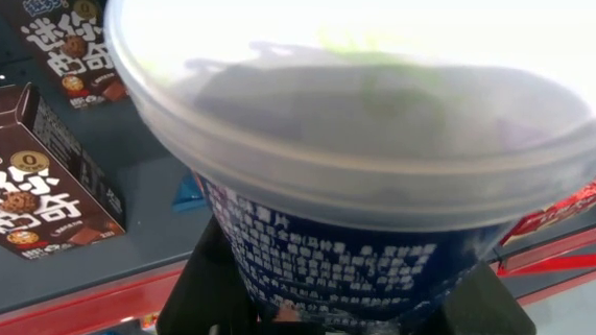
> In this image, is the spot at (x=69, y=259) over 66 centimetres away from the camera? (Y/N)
N
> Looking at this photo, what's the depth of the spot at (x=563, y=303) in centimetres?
approx. 112.5 centimetres
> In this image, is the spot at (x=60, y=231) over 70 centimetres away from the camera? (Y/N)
N
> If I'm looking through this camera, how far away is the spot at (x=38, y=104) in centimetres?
approx. 22.5 centimetres
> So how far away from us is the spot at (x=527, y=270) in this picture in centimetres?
approx. 93.4 centimetres
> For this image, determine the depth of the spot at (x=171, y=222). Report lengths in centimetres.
approx. 32.9 centimetres
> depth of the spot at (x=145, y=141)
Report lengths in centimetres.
approx. 39.5 centimetres
